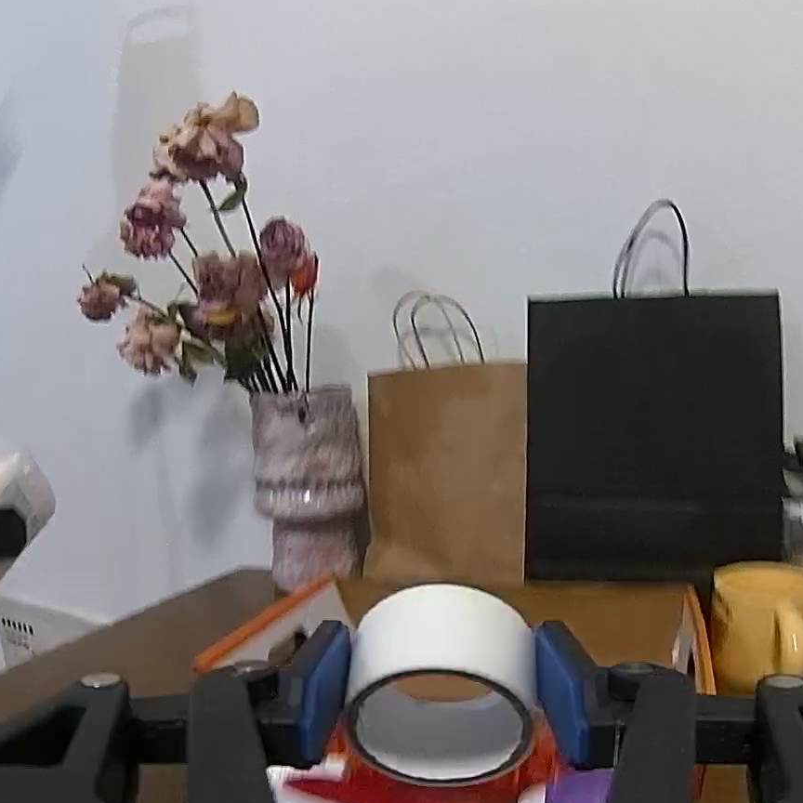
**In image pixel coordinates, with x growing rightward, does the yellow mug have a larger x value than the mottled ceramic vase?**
yes

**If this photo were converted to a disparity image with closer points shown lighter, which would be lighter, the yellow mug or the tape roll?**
the tape roll

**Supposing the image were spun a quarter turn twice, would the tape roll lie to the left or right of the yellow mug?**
right

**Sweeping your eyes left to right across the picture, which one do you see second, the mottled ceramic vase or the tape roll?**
the tape roll

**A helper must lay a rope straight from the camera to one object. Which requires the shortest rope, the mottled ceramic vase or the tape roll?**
the tape roll

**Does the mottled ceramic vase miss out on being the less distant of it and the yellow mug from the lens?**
yes

